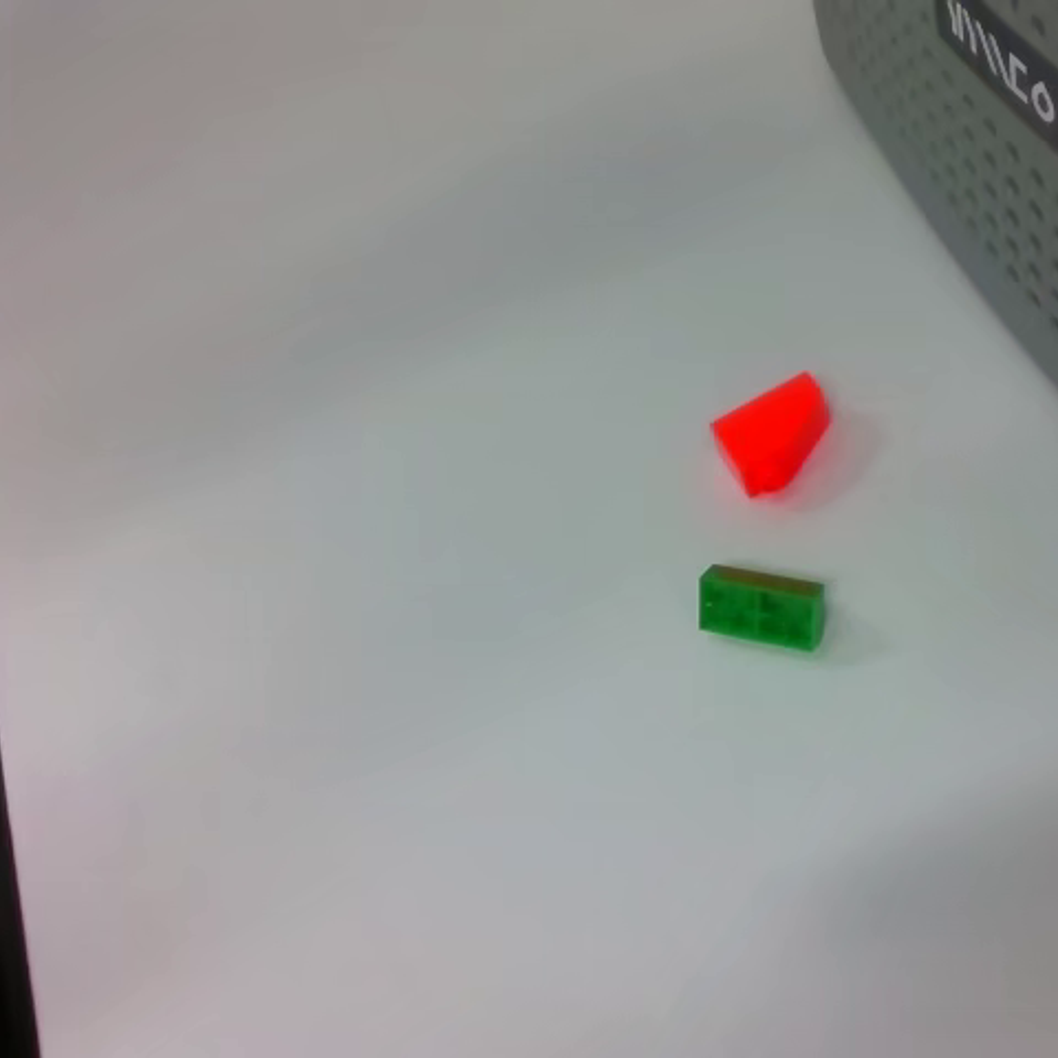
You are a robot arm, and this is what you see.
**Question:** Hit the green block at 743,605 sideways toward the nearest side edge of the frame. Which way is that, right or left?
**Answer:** right

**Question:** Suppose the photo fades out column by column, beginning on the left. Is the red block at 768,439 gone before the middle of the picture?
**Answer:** no

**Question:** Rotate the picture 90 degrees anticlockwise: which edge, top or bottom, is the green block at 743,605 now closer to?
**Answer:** top

